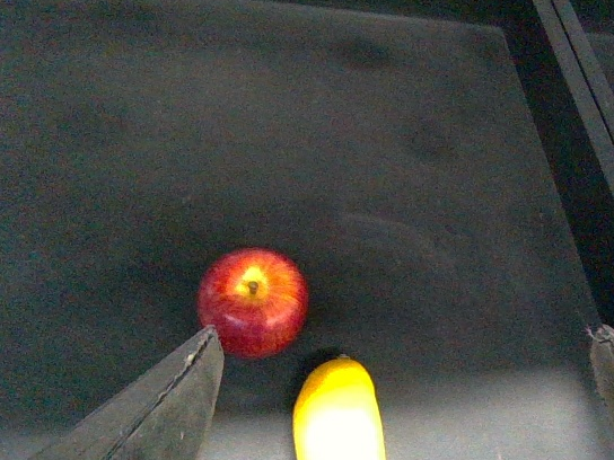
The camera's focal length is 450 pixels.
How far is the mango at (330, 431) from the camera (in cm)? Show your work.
Actual size ≈ 5.9 cm
Endpoints: (293, 435), (381, 426)
Apparent size = sqrt((381 - 293)^2 + (435 - 426)^2) = 88 px
Distance from the camera = focal length * actual size / apparent size = 450 * 5.9 / 88 = 30.2 cm
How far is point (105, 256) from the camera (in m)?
0.37
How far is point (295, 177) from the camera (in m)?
0.43
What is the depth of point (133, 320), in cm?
34.4
